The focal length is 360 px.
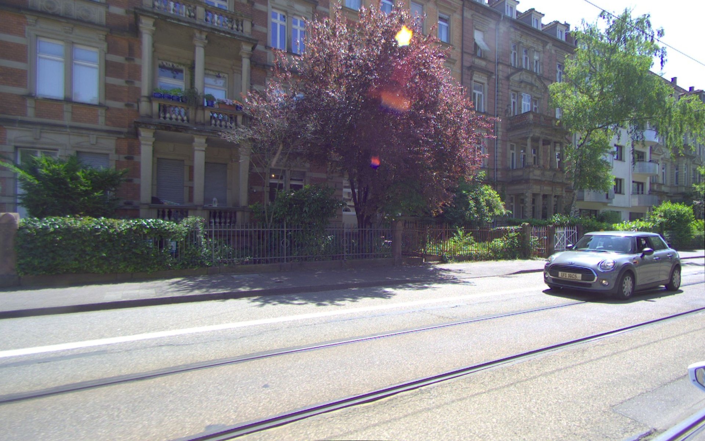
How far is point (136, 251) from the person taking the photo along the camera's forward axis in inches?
357

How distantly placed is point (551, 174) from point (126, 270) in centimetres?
2560

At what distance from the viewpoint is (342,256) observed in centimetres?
1226

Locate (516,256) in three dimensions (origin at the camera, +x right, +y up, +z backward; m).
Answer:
(7.26, -1.43, -16.31)

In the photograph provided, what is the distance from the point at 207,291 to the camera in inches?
316

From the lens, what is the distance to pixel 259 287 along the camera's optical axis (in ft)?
27.9

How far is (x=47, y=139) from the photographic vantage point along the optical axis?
508 inches

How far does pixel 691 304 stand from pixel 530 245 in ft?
32.7

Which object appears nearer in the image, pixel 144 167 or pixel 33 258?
pixel 33 258

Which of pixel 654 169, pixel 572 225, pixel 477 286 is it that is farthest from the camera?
pixel 654 169

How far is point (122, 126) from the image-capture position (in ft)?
46.2

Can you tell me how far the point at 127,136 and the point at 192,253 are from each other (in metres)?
7.19

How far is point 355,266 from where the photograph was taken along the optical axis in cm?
1209

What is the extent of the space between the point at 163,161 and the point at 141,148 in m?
2.25

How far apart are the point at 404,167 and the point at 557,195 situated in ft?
60.7

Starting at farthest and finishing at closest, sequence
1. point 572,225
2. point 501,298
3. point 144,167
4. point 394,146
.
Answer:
point 572,225, point 144,167, point 394,146, point 501,298

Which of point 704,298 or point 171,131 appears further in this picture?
point 171,131

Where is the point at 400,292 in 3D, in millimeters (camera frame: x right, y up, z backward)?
(1036, -1532, -8357)

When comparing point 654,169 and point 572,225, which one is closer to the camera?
point 572,225

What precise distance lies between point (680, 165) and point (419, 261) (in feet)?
138

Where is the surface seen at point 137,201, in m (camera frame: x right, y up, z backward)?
(-7.58, 0.70, -12.57)

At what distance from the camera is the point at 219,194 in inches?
624

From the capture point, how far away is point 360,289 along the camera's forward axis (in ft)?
28.9
